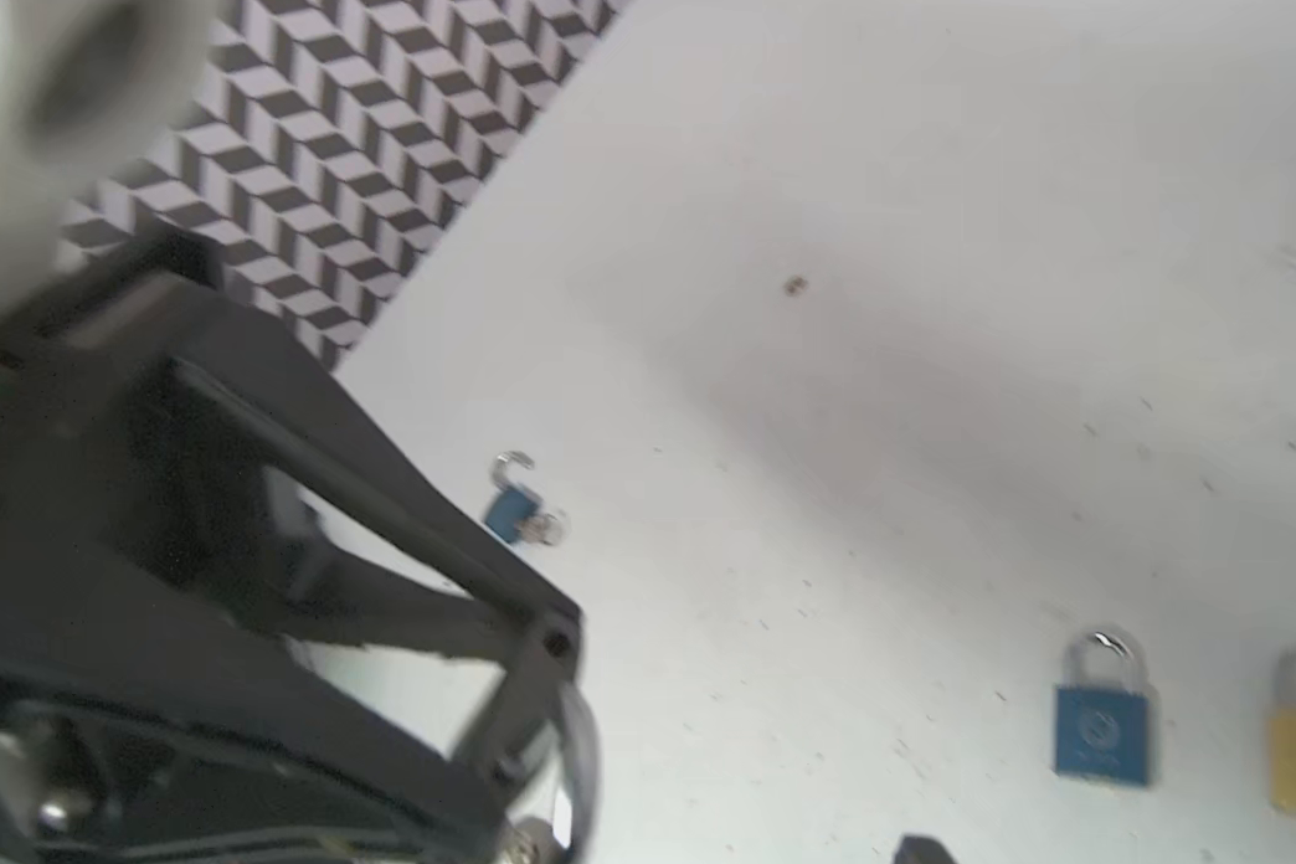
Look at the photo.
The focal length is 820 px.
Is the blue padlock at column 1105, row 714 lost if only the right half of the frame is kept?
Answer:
no
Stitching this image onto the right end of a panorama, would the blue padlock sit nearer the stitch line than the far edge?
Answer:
no
